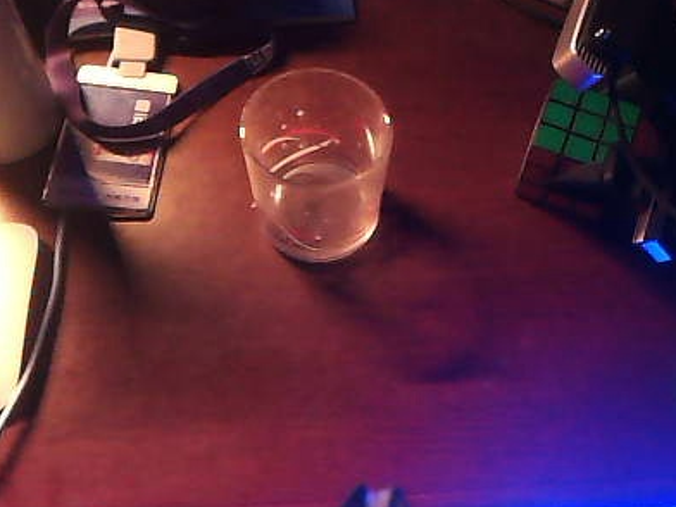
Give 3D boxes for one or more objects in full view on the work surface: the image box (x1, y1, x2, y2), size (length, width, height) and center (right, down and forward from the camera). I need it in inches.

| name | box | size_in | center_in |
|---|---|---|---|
| clear drinking glass | [240, 69, 393, 262] | [3.1, 3.1, 3.4] | [-0.4, -1.9, 18.0] |

